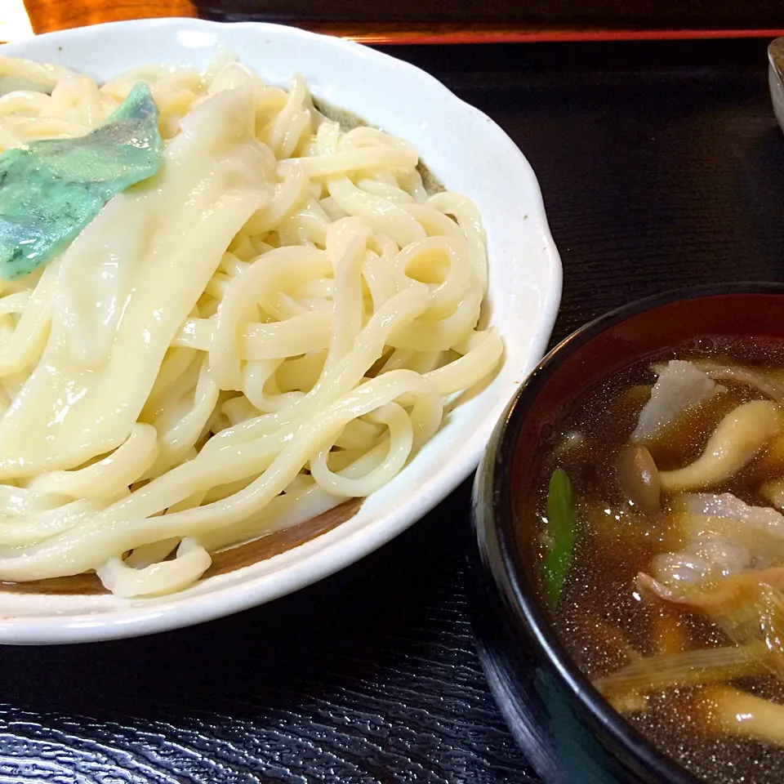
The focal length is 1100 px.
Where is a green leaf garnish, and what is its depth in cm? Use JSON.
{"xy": [559, 533], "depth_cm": 28.0}
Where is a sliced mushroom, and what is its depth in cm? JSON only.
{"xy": [639, 478], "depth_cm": 29.6}
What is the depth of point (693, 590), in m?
0.275
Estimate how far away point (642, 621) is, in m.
0.271
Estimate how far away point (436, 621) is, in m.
0.355
